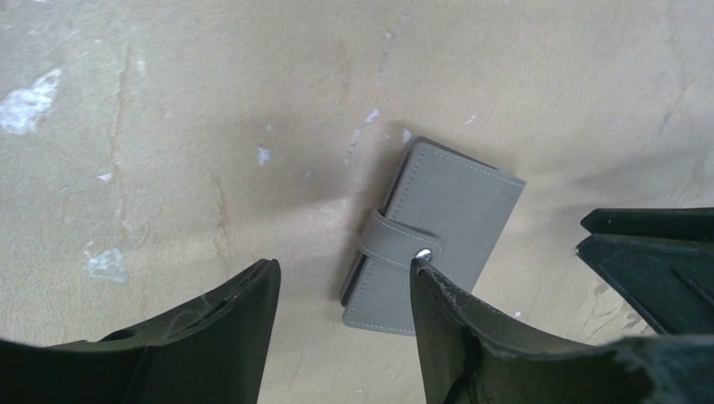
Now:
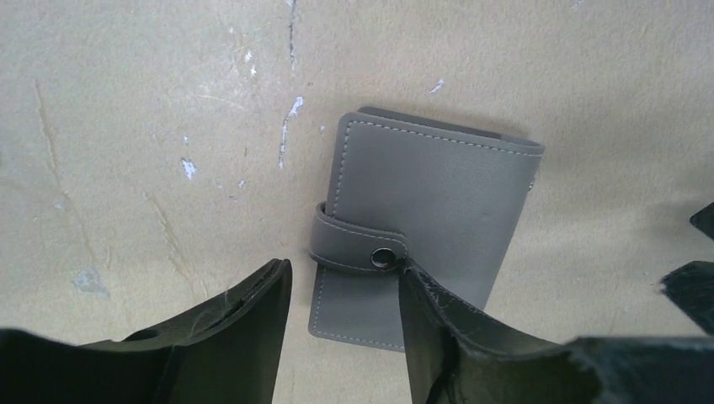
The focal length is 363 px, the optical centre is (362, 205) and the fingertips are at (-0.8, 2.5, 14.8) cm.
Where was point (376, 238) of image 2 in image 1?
[422, 240]
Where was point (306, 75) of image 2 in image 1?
[386, 93]
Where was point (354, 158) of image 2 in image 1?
[418, 179]
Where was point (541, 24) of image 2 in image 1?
[535, 92]
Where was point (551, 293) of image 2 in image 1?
[504, 278]
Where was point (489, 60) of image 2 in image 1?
[503, 108]
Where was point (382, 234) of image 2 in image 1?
[427, 237]
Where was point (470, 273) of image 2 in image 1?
[469, 269]
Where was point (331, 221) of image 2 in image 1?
[388, 223]
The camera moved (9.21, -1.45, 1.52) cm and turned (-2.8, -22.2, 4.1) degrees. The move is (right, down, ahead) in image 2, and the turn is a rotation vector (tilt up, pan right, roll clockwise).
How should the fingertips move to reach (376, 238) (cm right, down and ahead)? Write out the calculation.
Match in image 1: (422, 240)
Lens distortion: small
Without the rotation = (422, 240) rotated by (2.8, 22.2, -4.1) degrees = (587, 215)
Shift in x = 587 - 376 = 211 px
Pixels from centre = 587 - 362 = 225 px
Depth = (focal length × move right - pixels from centre × move ahead) / shift = (363 × 9.21 - 225 × 1.52) / 211 = (3343.23 - 342) / 211 = 3001.23 / 211 = 14.2 cm
Right of the camera = (x - centre x) × depth / focal length = (376 - 362) × 14.2 / 363 = 0.5 cm
Down from the camera = (y - centre y) × depth / focal length = (238 - 205) × 14.2 / 363 = 1.3 cm
From the fingertips = (right, down, depth) - fingertips = (0.5, 1.3, 14.2) - (-0.8, 2.5, 14.8) = (1.3, -1.2, -0.6) cm
Between the fingers? maybe
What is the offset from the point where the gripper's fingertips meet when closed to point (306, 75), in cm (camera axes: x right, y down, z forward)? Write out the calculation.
Match in image 1: (386, 93)
Lens distortion: small
Without the rotation = (386, 93) rotated by (2.8, 22.2, -4.1) degrees = (530, 53)
Shift in x = 530 - 306 = 224 px
Pixels from centre = 530 - 362 = 168 px
Depth = (focal length × move right - pixels from centre × move ahead) / shift = (363 × 9.21 - 168 × 1.52) / 224 = (3343.23 - 255.36) / 224 = 3087.87 / 224 = 13.8 cm
Right of the camera = (x - centre x) × depth / focal length = (306 - 362) × 13.8 / 363 = -2.1 cm
Down from the camera = (y - centre y) × depth / focal length = (75 - 205) × 13.8 / 363 = -4.9 cm
From the fingertips = (right, down, depth) - fingertips = (-2.1, -4.9, 13.8) - (-0.8, 2.5, 14.8) = (-1.3, -7.4, -1.0) cm
Between the fingers? no
